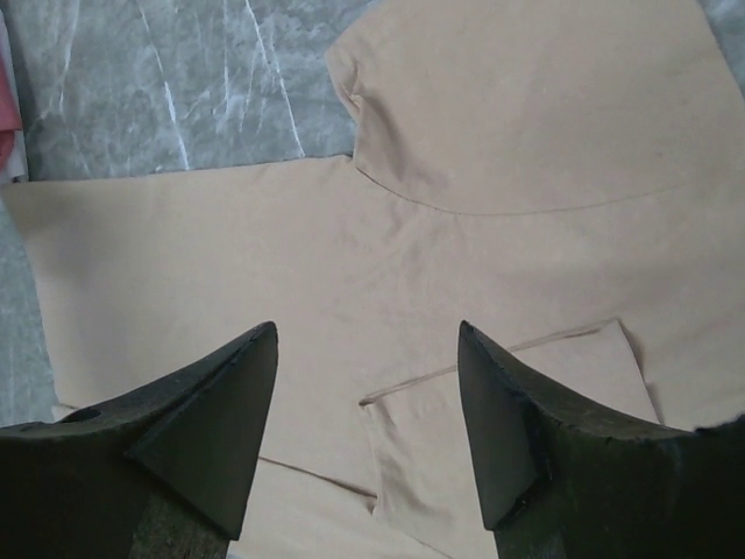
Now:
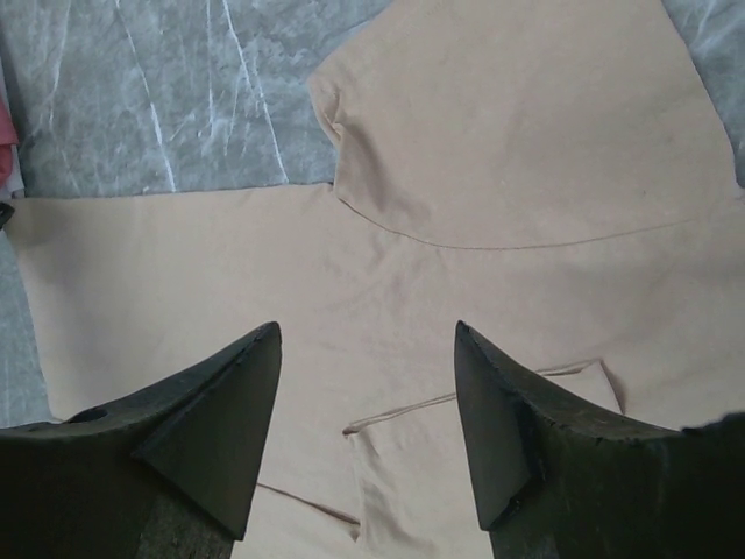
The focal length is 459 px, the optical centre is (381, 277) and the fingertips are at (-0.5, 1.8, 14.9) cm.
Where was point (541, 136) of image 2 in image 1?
[559, 102]
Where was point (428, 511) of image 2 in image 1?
[446, 480]
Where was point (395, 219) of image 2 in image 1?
[413, 188]
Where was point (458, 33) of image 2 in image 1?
[476, 3]
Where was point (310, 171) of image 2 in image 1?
[327, 145]
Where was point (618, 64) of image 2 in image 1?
[635, 29]
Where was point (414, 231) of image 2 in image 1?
[432, 199]
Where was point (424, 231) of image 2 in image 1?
[442, 199]
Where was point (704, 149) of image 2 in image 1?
[720, 110]
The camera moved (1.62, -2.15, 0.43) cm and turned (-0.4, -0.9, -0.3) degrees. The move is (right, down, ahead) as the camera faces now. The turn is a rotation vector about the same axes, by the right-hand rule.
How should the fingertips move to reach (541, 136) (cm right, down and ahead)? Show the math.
Same point in image 1: (559, 102)
Lens distortion: small
With the camera's turn undone = (559, 102) rotated by (0.4, 0.9, 0.3) degrees = (569, 98)
Disparity in y = 98 − 136 = -38 px
Pixels from centre = 98 − 277 = -179 px
Depth = (focal length × move down − pixels from centre × move ahead) ÷ disparity = (459 × (-2.15) − (-179) × 0.43) ÷ (-38) = (-986.85 − (-76.97)) ÷ (-38) = -909.88 ÷ (-38) = 23.9 cm
Right of the camera = (x − centre x) × depth ÷ focal length = (541 − 381) × 23.9 ÷ 459 = 8.3 cm
Down from the camera = (y − centre y) × depth ÷ focal length = (136 − 277) × 23.9 ÷ 459 = -7.3 cm
Offset = (right, down, depth) − fingertips = (8.3, -7.3, 23.9) − (-0.5, 1.8, 14.9) = (8.8, -9.1, 9.0) cm
Would the fingertips close on that exact spot? no
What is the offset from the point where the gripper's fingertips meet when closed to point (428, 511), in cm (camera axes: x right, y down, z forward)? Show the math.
Same point in image 1: (446, 480)
Lens distortion: small
With the camera's turn undone = (446, 480) rotated by (0.4, 0.9, 0.3) degrees = (452, 477)
Disparity in y = 477 − 511 = -34 px
Pixels from centre = 477 − 277 = 200 px
Depth = (focal length × move down − pixels from centre × move ahead) ÷ disparity = (459 × (-2.15) − 200 × 0.43) ÷ (-34) = (-986.85 − 86) ÷ (-34) = -1072.85 ÷ (-34) = 31.6 cm
Right of the camera ≈ 3.3 cm
Down from the camera ≈ 16.3 cm
Offset = (right, down, depth) − fingertips = (3.3, 16.3, 31.6) − (-0.5, 1.8, 14.9) = (3.8, 14.5, 16.7) cm
Would the fingertips close on that exact spot? no
